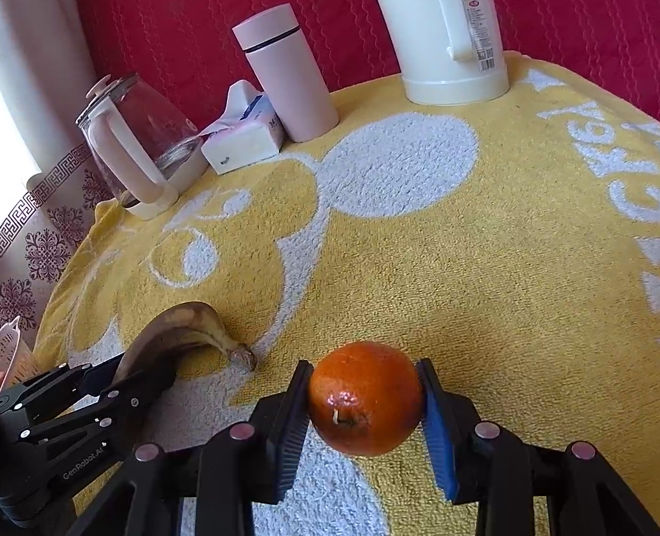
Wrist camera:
Query: depth from camera for the spot at pixel (366, 47)
[cm]
Result: 58.8
Query: Tell me if the spot at pixel (263, 126) is beyond 13 cm from the camera.
Result: Yes.
Query: Find the distance between the yellow towel at pixel (527, 278) and the camera. [cm]
Result: 13.9
Query: Which is further off, the spot at pixel (583, 139) or the orange at pixel (365, 405)?
Result: spot at pixel (583, 139)
Query: Is the spot at pixel (205, 73) more distant from the camera than 53 cm?
Result: Yes.
